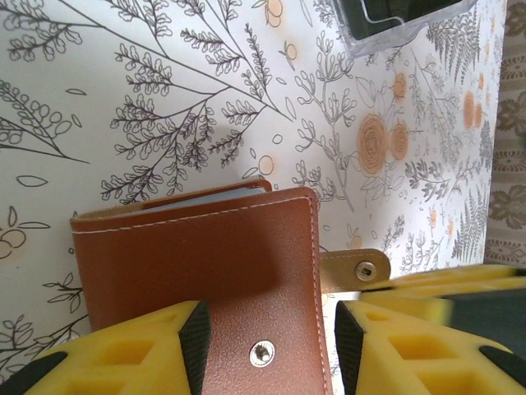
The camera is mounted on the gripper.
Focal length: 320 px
Distance from the fingertips to the wallet located at (197, 255): 2.8 cm.
